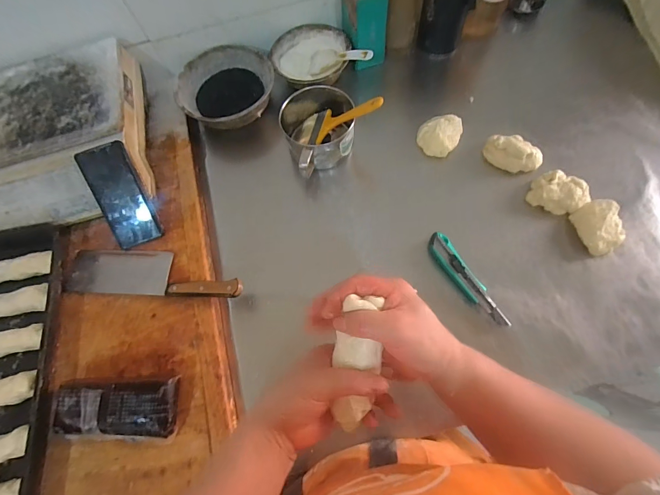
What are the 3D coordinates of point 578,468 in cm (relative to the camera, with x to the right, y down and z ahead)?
(20.0, 17.8, 28.0)

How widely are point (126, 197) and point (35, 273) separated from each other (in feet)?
0.635

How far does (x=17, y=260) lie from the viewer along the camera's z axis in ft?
1.866

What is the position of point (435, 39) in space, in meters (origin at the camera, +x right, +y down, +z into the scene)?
(0.218, -0.429, 0.718)

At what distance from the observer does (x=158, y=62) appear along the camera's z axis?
2.316 ft

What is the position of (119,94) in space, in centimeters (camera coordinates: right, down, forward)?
(-35.8, -26.0, 59.3)

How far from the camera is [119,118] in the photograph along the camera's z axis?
1.860ft

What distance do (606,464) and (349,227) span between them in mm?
460

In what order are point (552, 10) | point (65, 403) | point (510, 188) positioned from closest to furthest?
point (65, 403) → point (510, 188) → point (552, 10)

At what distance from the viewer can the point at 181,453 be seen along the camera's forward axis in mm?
466

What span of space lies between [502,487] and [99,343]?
1.819 ft

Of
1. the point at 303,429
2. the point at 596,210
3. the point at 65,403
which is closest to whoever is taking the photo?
the point at 303,429

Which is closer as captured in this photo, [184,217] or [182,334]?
[182,334]

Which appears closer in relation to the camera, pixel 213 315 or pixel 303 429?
pixel 303 429

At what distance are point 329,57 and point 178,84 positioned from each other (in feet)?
1.021

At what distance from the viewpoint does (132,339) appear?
53.1 cm

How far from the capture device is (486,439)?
1.013 ft

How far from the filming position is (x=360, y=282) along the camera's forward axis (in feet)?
1.090

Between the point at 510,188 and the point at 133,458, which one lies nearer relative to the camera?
the point at 133,458

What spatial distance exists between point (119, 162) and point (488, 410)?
0.609m

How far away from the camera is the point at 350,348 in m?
0.325

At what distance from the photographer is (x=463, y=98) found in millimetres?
721

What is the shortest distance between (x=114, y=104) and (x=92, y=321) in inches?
13.98
